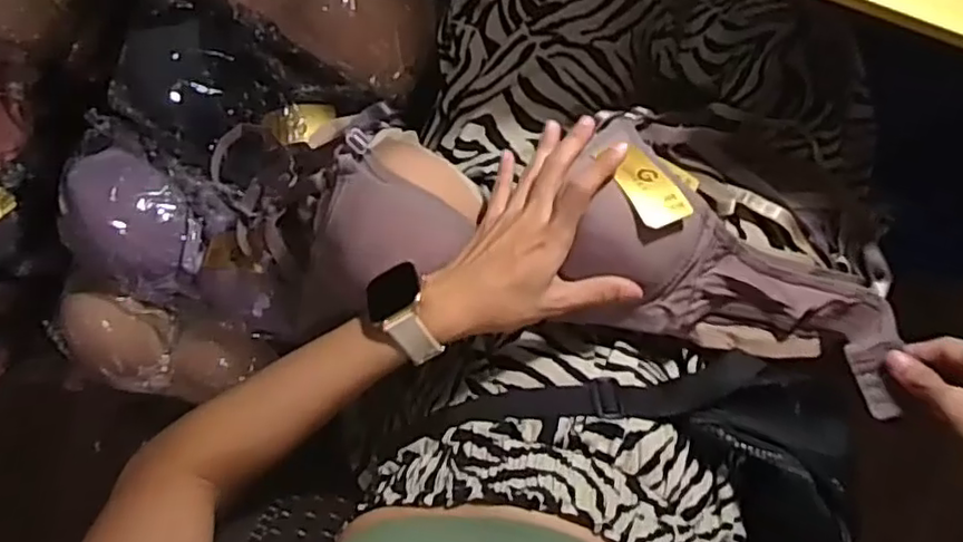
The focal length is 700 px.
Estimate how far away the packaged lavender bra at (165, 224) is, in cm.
65.0
